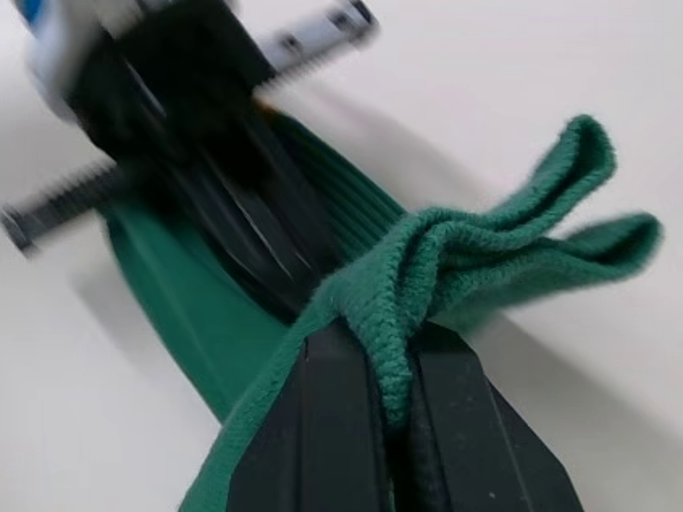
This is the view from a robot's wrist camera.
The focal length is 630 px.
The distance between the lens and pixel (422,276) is eight centimetres.
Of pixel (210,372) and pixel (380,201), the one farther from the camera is pixel (380,201).
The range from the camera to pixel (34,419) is nineteen centimetres.
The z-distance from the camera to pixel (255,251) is seventeen centimetres.
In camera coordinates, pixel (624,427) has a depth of sixteen centimetres.
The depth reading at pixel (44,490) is seventeen centimetres.
